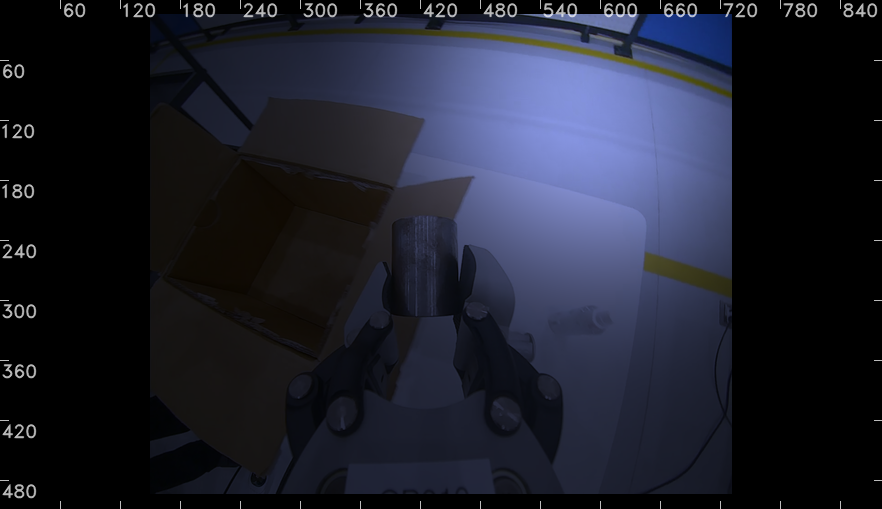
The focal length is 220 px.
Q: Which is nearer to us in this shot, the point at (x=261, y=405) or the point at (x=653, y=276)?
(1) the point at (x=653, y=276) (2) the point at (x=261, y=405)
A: 2
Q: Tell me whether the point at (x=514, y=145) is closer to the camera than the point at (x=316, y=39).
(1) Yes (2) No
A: 1
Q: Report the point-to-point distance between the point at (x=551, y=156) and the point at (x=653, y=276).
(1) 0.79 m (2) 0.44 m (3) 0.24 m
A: 1
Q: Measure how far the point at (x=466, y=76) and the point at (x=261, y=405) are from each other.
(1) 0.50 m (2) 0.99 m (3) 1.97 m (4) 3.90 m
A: 3
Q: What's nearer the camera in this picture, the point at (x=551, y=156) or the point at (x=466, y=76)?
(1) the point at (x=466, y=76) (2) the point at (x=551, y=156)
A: 2
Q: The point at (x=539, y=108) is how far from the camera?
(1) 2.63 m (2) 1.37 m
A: 2
